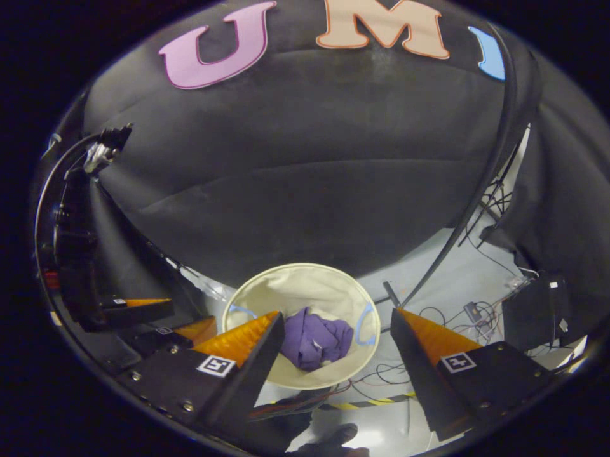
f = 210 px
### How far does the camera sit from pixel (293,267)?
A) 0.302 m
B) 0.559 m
B

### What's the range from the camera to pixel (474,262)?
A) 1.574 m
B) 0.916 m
B

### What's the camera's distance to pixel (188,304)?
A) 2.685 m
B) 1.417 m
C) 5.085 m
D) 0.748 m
D

